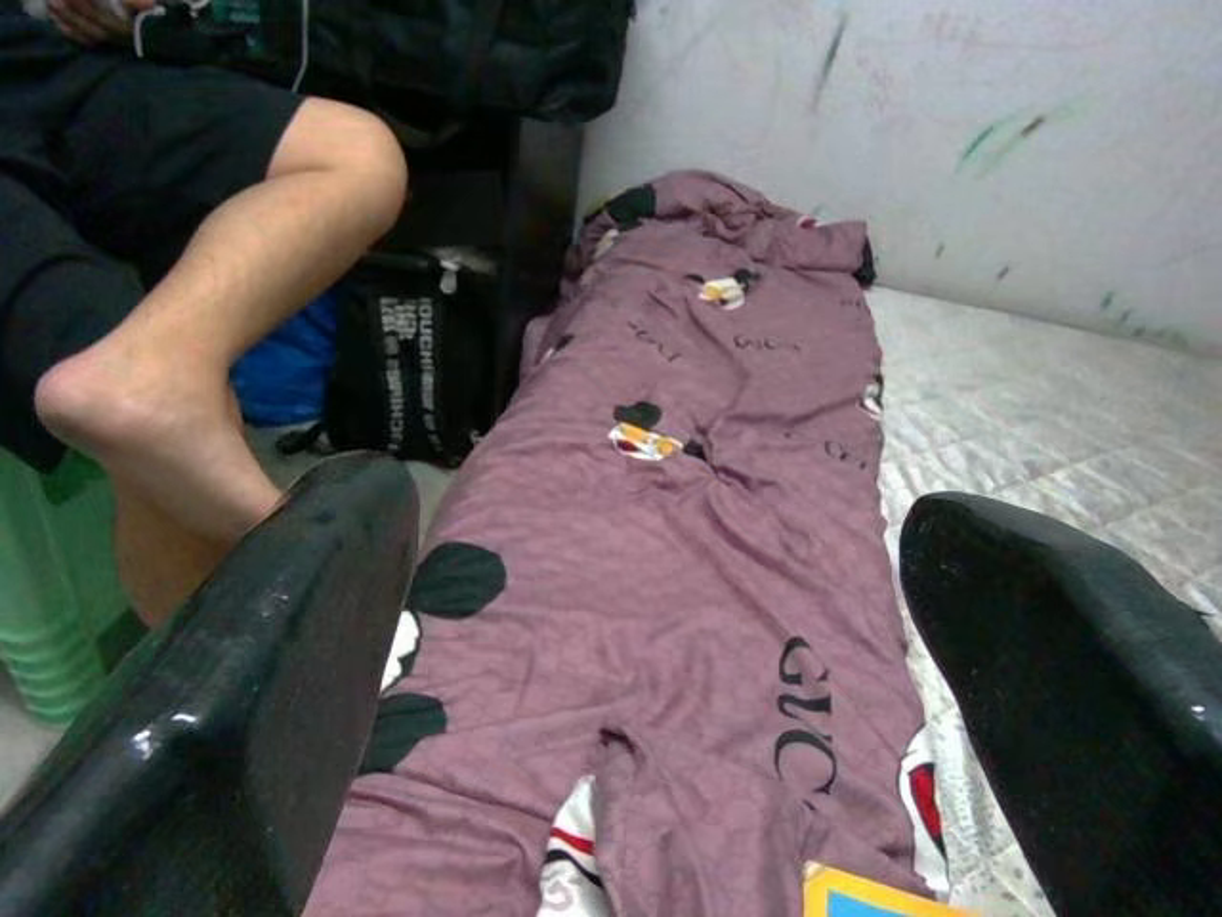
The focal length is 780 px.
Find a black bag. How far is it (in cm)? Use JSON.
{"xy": [531, 58], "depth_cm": 97.2}
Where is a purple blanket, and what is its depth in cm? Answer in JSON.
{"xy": [652, 600], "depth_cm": 62.2}
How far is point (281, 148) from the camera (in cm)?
78.6
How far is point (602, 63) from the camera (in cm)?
103.8
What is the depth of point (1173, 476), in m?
0.958
